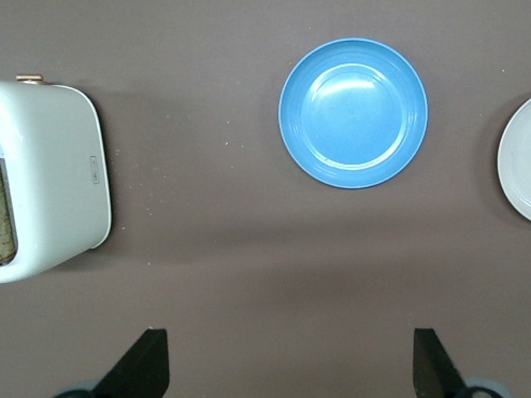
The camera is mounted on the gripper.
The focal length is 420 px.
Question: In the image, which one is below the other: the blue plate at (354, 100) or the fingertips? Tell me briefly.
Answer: In the image, the fingertips are below the blue plate at (354, 100).

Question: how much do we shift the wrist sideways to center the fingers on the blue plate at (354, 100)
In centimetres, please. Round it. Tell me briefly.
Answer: From here, 6 centimetres right.

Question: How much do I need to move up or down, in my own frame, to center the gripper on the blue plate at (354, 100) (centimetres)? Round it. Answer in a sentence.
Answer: You need 13 centimetres up.

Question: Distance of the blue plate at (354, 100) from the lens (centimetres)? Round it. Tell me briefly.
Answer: About 57 centimetres.

